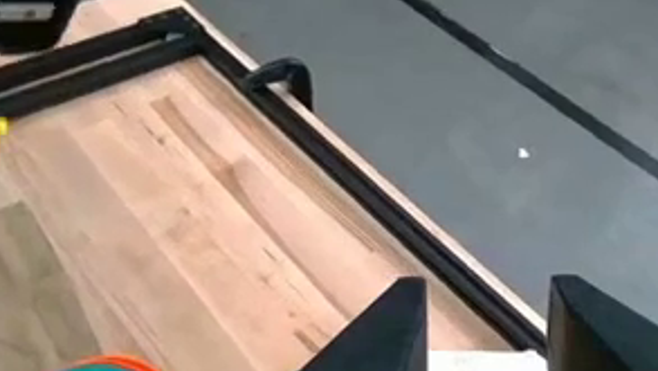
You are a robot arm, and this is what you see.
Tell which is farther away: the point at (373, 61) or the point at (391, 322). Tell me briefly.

The point at (373, 61), by depth.

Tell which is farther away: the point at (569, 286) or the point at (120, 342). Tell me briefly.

The point at (120, 342), by depth.

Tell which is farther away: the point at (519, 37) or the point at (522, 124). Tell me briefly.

The point at (519, 37), by depth.

